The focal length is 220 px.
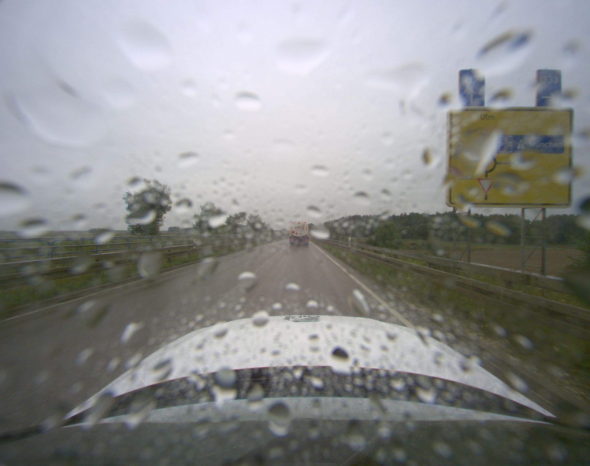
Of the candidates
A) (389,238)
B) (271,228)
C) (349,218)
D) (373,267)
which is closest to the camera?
(373,267)

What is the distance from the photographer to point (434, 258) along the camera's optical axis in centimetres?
551

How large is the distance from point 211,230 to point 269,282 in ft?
89.3

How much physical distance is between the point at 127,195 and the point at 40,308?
683 inches

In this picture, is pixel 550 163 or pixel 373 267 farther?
pixel 373 267

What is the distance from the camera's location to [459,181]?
5.35m

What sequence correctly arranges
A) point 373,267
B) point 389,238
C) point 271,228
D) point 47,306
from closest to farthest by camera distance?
point 47,306
point 373,267
point 389,238
point 271,228

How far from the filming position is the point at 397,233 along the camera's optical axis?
2051 centimetres

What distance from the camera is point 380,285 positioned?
6309mm

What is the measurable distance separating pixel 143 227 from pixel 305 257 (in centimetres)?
1674

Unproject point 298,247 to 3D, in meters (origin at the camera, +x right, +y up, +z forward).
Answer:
(-0.04, -1.92, 27.46)

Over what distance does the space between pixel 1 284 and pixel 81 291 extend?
1.35m

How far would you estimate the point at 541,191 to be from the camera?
532 cm

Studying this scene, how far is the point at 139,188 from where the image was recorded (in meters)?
18.8

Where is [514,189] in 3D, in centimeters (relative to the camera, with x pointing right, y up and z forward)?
(520, 101, 533)

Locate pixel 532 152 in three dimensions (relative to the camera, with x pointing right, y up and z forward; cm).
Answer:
(562, 188, 531)

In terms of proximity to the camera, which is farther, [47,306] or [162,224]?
[162,224]

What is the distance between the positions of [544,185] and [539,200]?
374 mm

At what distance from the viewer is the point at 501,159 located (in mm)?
5329

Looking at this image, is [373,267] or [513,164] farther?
[373,267]

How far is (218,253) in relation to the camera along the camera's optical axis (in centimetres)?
1593

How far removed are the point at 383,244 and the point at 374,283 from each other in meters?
16.4

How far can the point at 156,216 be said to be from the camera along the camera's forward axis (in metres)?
19.2
